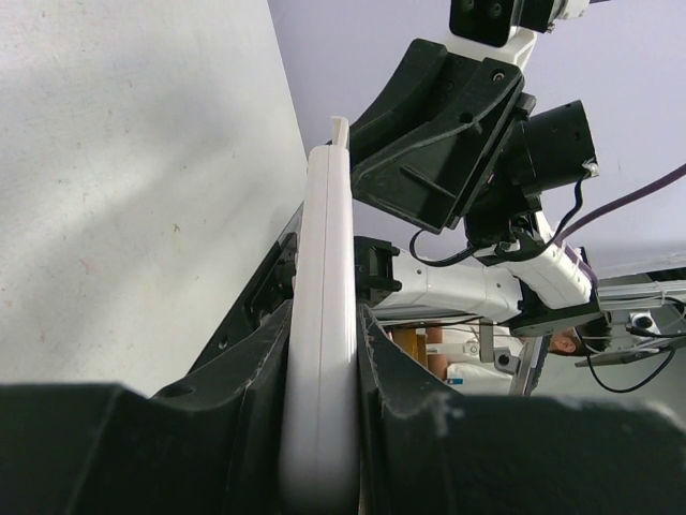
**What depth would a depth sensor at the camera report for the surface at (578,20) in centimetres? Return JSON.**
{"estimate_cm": 59.0}

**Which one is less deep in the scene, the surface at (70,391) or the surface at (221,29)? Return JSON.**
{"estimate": "surface at (70,391)"}

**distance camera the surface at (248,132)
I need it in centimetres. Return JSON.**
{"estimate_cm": 51.9}

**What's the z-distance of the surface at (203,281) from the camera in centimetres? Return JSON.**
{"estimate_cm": 39.1}

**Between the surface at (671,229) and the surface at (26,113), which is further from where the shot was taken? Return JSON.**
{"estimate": "surface at (671,229)"}

